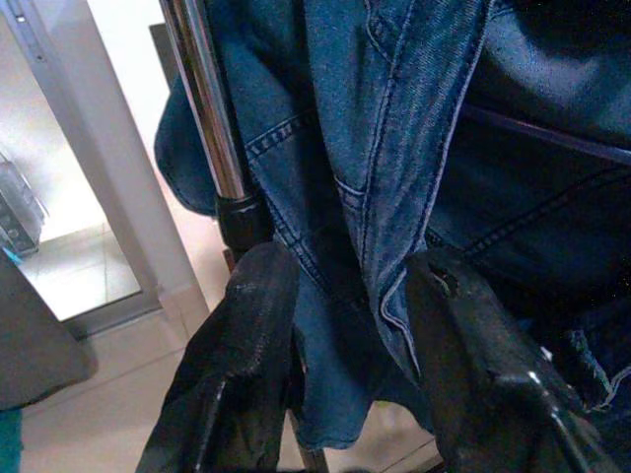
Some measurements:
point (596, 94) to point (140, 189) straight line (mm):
1022
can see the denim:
yes
